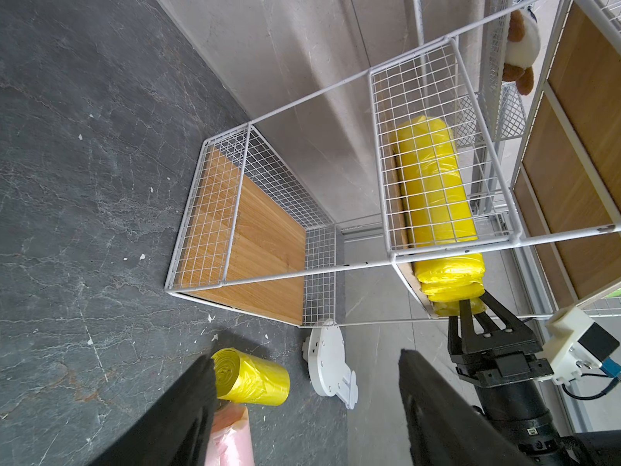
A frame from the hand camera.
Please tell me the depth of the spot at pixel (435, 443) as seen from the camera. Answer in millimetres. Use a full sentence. From the viewpoint of this photo, the spot at pixel (435, 443) is 71 millimetres away.
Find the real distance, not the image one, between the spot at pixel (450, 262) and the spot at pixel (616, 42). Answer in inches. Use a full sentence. The Euclidean distance from the spot at pixel (450, 262) to the spot at pixel (616, 42) measures 7.0 inches.
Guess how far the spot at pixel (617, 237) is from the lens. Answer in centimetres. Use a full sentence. The distance between the lens and the spot at pixel (617, 237) is 21.6 centimetres.
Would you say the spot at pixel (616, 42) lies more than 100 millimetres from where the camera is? Yep.
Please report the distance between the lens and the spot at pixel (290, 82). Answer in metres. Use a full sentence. Seen from the camera, the spot at pixel (290, 82) lies at a depth of 0.449 metres.
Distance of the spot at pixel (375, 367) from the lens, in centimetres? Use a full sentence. From where the picture was taken, the spot at pixel (375, 367) is about 75.1 centimetres away.
